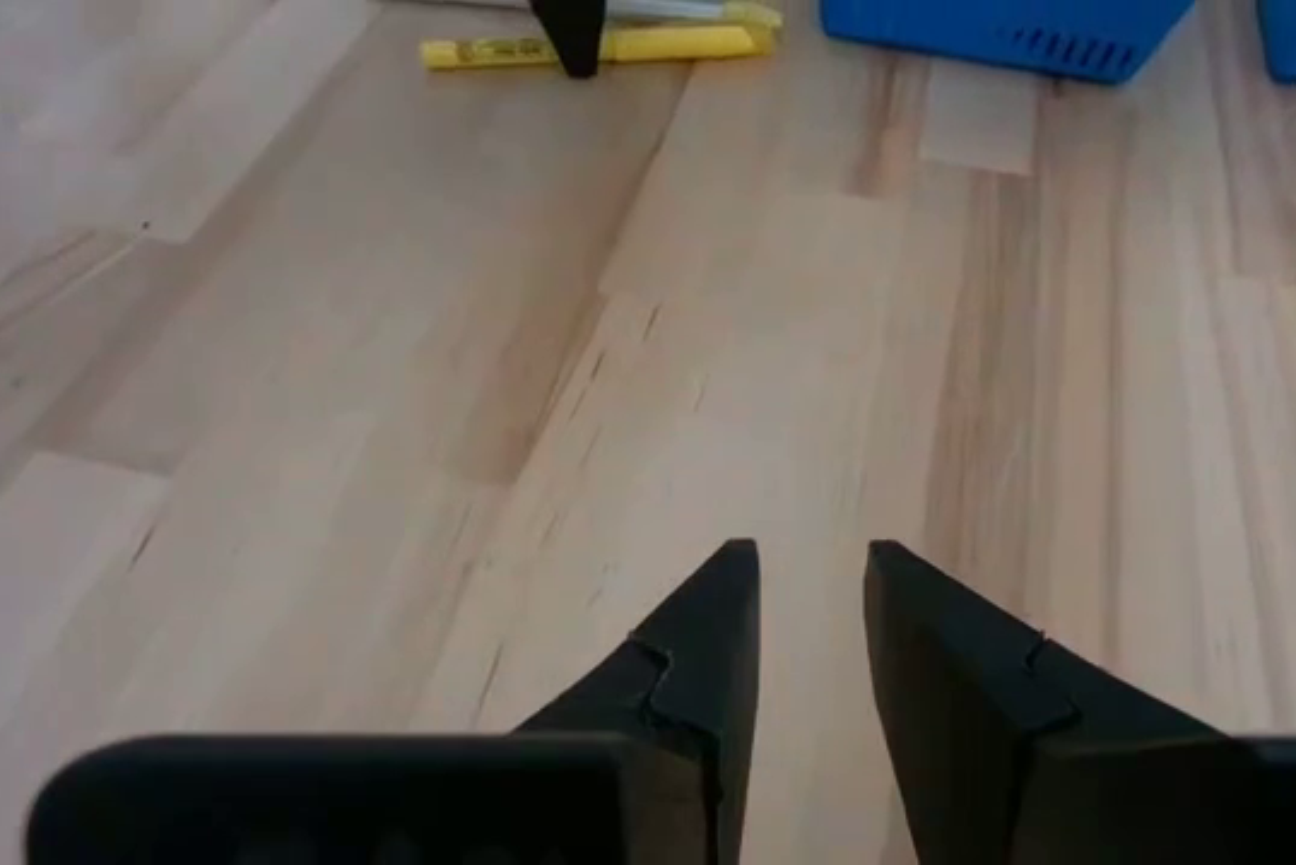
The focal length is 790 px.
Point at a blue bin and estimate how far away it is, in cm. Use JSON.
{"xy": [1085, 37], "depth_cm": 29.2}
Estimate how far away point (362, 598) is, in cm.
19.5
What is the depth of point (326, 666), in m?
0.186
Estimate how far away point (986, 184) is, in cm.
28.1
